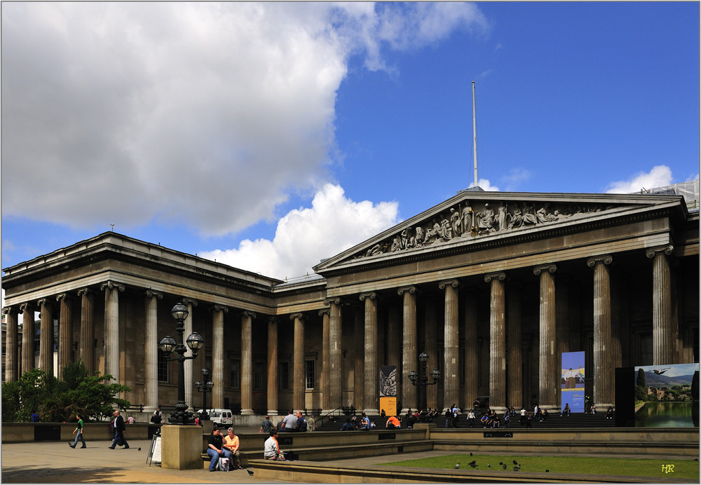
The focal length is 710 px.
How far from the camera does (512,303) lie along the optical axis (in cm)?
4919

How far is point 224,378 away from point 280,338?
7.47m

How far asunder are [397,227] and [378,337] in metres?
10.1

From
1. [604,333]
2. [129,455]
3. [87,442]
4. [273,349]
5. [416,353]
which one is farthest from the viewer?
[273,349]

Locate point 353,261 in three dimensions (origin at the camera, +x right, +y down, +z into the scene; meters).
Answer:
(0.24, 1.42, 54.66)

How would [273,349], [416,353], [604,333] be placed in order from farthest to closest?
[273,349] → [416,353] → [604,333]

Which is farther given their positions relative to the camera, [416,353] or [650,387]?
[416,353]

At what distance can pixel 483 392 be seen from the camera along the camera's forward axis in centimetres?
5281

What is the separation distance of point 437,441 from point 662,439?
9981 millimetres

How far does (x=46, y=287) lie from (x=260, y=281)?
17.8m

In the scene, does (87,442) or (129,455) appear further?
(87,442)

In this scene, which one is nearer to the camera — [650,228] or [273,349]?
[650,228]

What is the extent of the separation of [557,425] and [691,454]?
45.2ft

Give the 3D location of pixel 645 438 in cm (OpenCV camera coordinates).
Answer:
(1278, 849, 3091)

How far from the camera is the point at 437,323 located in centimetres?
5525

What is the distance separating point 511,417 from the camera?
44031 millimetres

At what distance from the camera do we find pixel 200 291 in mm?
56969

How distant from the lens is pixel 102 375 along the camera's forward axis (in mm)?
51125

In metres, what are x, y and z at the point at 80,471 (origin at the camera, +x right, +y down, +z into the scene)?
(-7.78, 6.59, 20.53)

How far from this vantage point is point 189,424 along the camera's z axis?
948 inches

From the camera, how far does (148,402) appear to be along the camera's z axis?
51.4 meters

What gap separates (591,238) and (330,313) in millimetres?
21546

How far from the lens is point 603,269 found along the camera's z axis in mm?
42500
